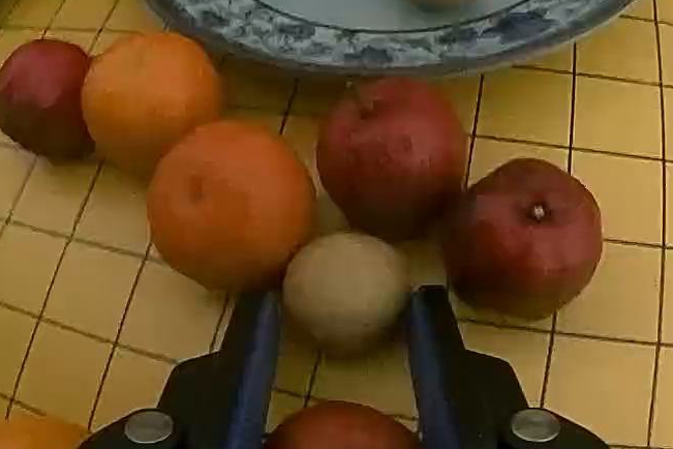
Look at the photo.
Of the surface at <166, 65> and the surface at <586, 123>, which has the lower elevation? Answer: It's the surface at <586, 123>.
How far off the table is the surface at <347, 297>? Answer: Its height is 0.8 in.
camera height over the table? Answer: The camera is at 5.1 in.
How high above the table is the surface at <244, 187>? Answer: Its height is 1.1 in.
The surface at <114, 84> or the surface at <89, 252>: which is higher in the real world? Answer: The surface at <114, 84> is higher.
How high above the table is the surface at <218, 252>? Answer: Its height is 1.0 in.
